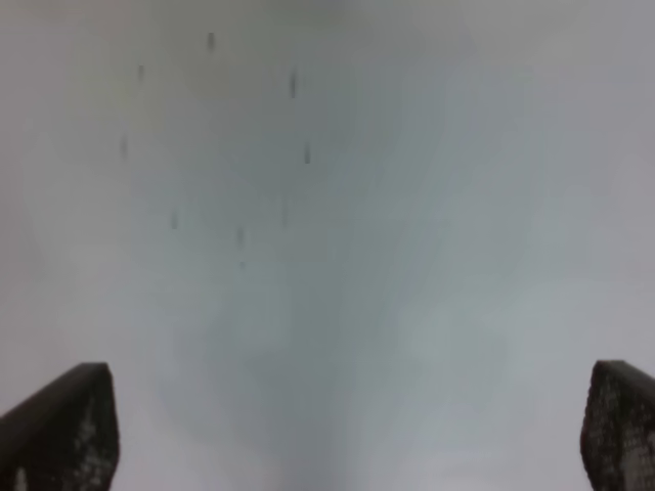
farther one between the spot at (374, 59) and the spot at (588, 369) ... the spot at (588, 369)
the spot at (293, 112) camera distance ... 9.4 inches
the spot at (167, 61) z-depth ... 9.3 inches
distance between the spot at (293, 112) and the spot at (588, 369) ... 6.5 inches
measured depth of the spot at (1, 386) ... 11.0 inches
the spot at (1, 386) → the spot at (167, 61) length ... 6.4 inches
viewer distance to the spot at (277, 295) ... 10.3 inches
